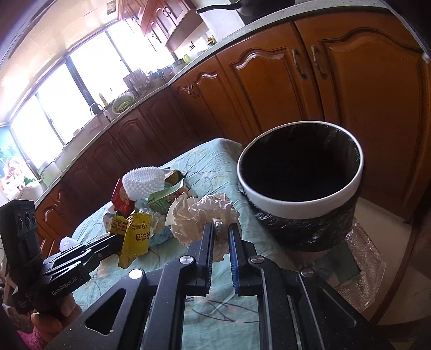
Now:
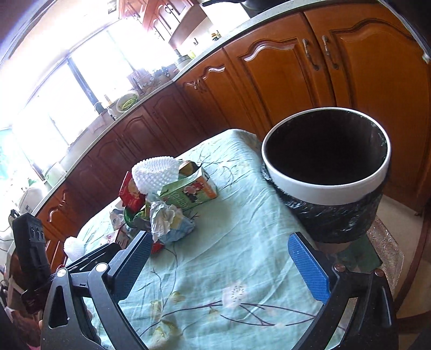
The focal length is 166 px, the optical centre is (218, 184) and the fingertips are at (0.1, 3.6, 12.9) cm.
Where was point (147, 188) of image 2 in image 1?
[136, 195]
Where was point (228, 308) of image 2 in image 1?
[198, 304]
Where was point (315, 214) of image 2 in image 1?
[280, 226]
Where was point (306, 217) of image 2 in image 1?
[273, 228]
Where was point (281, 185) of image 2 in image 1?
[251, 198]
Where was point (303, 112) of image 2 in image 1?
[283, 126]
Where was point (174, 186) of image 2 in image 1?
[159, 195]
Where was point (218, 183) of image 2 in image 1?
[199, 192]
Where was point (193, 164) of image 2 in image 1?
[178, 173]
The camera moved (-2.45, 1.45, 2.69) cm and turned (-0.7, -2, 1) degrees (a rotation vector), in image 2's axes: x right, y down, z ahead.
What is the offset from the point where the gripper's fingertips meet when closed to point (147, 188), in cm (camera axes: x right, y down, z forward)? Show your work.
In image 1: (136, 195)
Lens distortion: small
Without the rotation = (136, 195) rotated by (0.7, 2, -1) degrees = (143, 194)
Shift in y = 194 - 188 = 6 px, too small to triangulate
Estimated depth ≈ 27.1 cm
Right of the camera ≈ -12.5 cm
Down from the camera ≈ 0.6 cm
Offset = (right, down, depth) - fingertips = (-12.5, 0.6, 27.1) - (0.1, 3.6, 12.9) = (-12.6, -3.0, 14.2) cm
Is that point where the fingertips would close? no
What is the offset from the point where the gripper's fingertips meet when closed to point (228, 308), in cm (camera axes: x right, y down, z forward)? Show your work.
In image 1: (198, 304)
Lens distortion: too large to triangulate
Estimated depth ≈ 12.8 cm
Right of the camera ≈ 1.0 cm
Down from the camera ≈ 12.0 cm
Offset = (right, down, depth) - fingertips = (1.0, 12.0, 12.8) - (0.1, 3.6, 12.9) = (0.9, 8.4, -0.1) cm
Is that point where the fingertips would close? no
